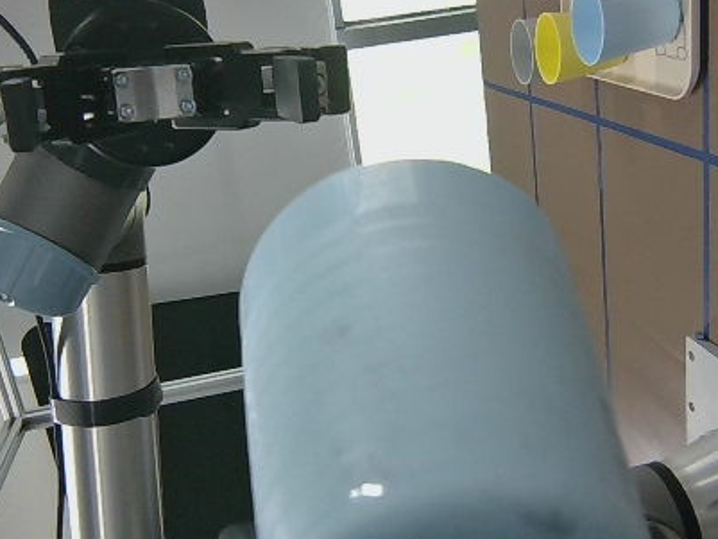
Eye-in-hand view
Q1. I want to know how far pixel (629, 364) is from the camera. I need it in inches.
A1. roughly 41.6 inches

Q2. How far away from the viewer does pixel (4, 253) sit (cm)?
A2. roughly 48.6 centimeters

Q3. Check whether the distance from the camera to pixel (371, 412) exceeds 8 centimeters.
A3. yes

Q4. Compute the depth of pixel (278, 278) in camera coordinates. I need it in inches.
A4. roughly 5.7 inches

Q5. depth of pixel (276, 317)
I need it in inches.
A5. roughly 5.4 inches

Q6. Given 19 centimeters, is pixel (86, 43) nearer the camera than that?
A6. no

